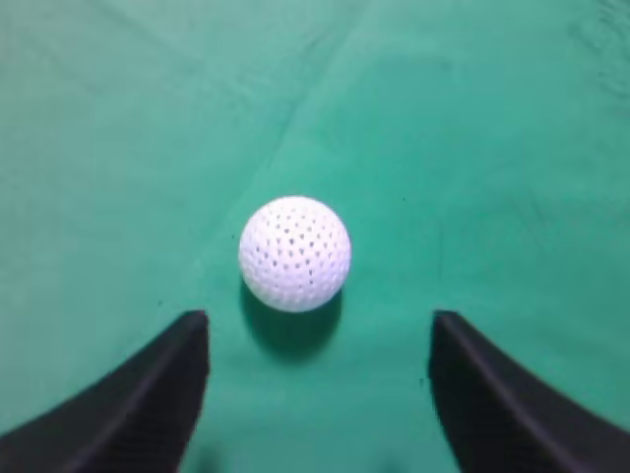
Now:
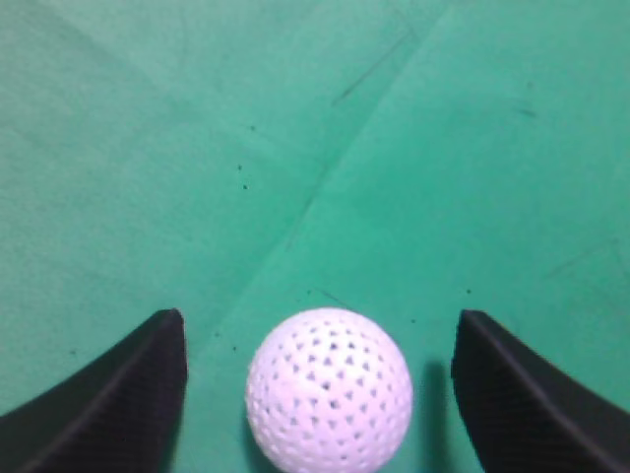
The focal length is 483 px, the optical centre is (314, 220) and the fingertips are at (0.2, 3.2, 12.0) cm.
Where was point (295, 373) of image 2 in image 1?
[268, 226]
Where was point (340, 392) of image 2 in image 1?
[296, 234]
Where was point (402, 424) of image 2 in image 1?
[341, 263]
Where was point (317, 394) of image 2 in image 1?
[281, 235]
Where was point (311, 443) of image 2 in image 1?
[278, 268]
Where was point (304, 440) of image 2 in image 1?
[273, 266]
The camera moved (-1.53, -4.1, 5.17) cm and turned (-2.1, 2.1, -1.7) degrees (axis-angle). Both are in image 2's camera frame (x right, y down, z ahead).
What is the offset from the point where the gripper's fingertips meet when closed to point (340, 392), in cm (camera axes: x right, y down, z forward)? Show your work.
Match in image 1: (296, 234)
Lens distortion: small
Corrected for the turn = (296, 234) rotated by (2.1, -2.1, 1.7) degrees = (278, 216)
Disparity in y = 216 - 392 = -176 px
Pixels from centre = 216 - 220 = -4 px
Depth = (focal length * move down - pixels from centre * move ahead) / disparity = (483 * (-4.1) - (-4) * 5.17) / (-176) = (-1980.3 - (-20.68)) / (-176) = -1959.62 / (-176) = 11.1 cm
Right of the camera = (x - centre x) * depth / focal length = (340 - 314) * 11.1 / 483 = 0.6 cm
Down from the camera = (y - centre y) * depth / focal length = (392 - 220) * 11.1 / 483 = 4.0 cm
Offset = (right, down, depth) - fingertips = (0.6, 4.0, 11.1) - (0.2, 3.2, 12.0) = (0.4, 0.8, -0.9) cm
Between the fingers? yes
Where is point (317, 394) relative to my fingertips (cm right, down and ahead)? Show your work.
Match in image 1: (281, 235)
Lens distortion: small
Corrected for the turn = (281, 235) rotated by (2.1, -2.1, 1.7) degrees = (263, 216)
Disparity in y = 216 - 394 = -178 px
Pixels from centre = 216 - 220 = -4 px
Depth = (focal length * move down - pixels from centre * move ahead) / disparity = (483 * (-4.1) - (-4) * 5.17) / (-178) = (-1980.3 - (-20.68)) / (-178) = -1959.62 / (-178) = 11.0 cm
Right of the camera = (x - centre x) * depth / focal length = (317 - 314) * 11.0 / 483 = 0.1 cm
Down from the camera = (y - centre y) * depth / focal length = (394 - 220) * 11.0 / 483 = 4.0 cm
Offset = (right, down, depth) - fingertips = (0.1, 4.0, 11.0) - (0.2, 3.2, 12.0) = (-0.1, 0.8, -1.0) cm
Between the fingers? yes
